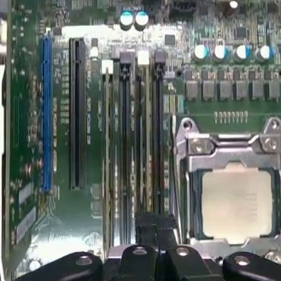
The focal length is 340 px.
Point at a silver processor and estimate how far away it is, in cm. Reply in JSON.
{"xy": [233, 203], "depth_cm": 20.3}
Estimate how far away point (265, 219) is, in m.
0.204
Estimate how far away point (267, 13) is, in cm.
21.8
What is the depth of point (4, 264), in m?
0.137
